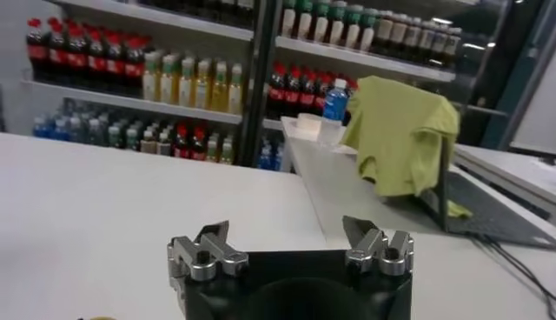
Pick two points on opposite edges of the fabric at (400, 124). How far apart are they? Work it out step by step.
True span ≈ 21.1 cm
Endpoints: (379, 194), (413, 87)
Apparent span = √((413 − 379)² + (194 − 87)²) = 112 px
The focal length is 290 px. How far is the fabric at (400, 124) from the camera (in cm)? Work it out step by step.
Distance from the camera = focal length × true span ÷ apparent span = 290 × 21.1 ÷ 112 = 54.6 cm
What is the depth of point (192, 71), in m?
1.225
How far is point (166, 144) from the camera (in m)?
1.291
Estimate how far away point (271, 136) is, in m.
1.469
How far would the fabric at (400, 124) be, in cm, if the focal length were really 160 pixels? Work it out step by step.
Distance from the camera = focal length × true span ÷ apparent span = 160 × 21.1 ÷ 112 = 30.1 cm
